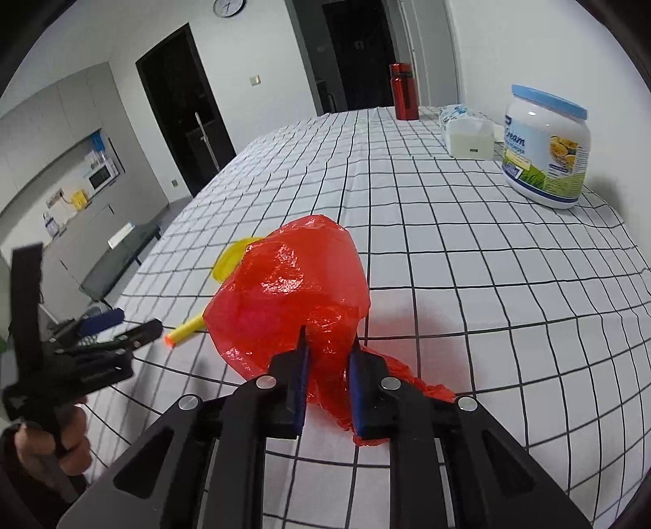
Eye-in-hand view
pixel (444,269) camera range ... 211mm
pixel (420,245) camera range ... 240mm
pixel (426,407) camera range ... 63mm
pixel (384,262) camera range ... 233mm
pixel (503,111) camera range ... 499mm
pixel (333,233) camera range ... 135mm
